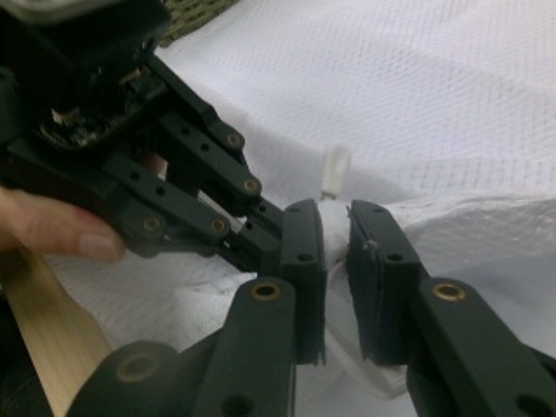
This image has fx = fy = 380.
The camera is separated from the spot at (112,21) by 0.115 m.
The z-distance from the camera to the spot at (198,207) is 0.141 m.
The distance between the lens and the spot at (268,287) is 0.071 m.
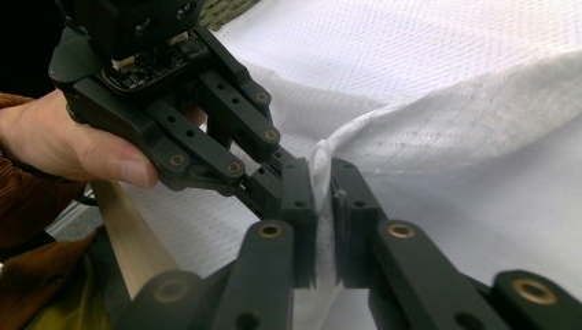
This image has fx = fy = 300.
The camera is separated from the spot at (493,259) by 0.142 m.
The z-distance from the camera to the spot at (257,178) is 0.133 m.
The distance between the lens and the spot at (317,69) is 0.266 m.
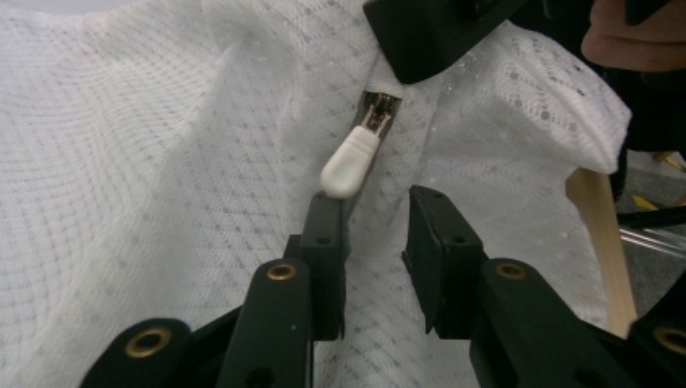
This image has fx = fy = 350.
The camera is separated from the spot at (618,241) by 0.183 m.
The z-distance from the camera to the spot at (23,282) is 0.119 m.
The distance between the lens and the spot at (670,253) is 0.964 m.
